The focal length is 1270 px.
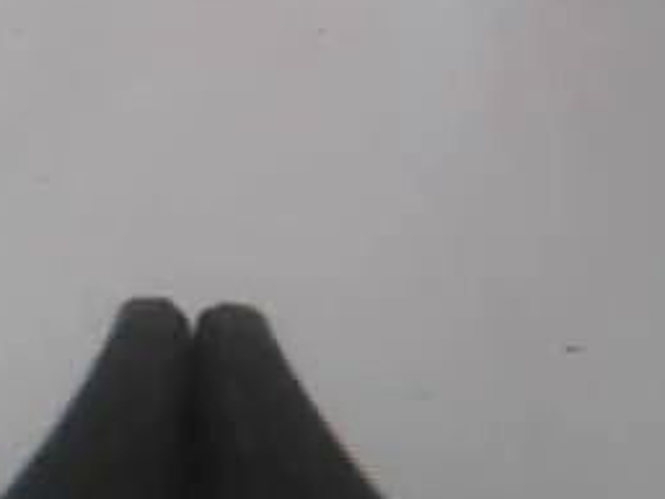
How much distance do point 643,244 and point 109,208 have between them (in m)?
0.15

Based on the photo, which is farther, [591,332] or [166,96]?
[166,96]

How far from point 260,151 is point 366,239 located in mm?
47

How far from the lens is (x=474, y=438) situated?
0.32 m

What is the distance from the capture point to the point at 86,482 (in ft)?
0.27

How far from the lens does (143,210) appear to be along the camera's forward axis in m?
0.36

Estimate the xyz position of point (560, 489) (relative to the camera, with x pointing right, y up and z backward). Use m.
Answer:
(0.051, -0.054, -0.313)

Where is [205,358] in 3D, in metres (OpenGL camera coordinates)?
(-0.010, -0.008, -0.100)

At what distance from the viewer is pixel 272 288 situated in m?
0.35

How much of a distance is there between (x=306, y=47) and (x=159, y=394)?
34.0 centimetres

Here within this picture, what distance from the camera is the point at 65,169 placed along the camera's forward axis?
1.229 feet

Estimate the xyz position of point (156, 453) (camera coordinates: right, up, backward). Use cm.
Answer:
(-1.2, -1.4, -8.8)

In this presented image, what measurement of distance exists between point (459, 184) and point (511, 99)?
48mm

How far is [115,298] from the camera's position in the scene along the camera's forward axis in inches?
13.41

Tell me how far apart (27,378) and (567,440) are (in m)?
0.13

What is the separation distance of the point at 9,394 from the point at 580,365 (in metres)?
0.14

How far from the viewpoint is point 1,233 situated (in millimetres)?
354

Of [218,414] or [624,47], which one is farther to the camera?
[624,47]

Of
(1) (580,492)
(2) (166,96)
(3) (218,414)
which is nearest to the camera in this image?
(3) (218,414)

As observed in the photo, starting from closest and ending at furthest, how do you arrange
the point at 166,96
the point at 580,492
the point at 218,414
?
the point at 218,414 < the point at 580,492 < the point at 166,96

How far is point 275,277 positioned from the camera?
0.35 metres

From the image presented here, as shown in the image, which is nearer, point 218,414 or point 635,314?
point 218,414

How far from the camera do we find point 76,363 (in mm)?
324
